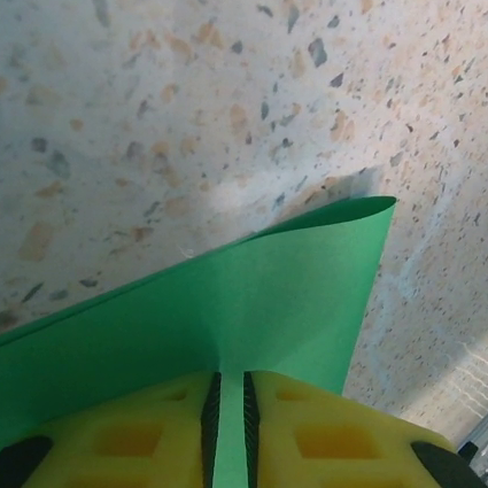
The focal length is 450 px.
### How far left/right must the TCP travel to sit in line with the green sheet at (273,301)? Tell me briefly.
That's 0.009 m right.

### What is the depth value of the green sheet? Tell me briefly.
Maybe 0.090 m.

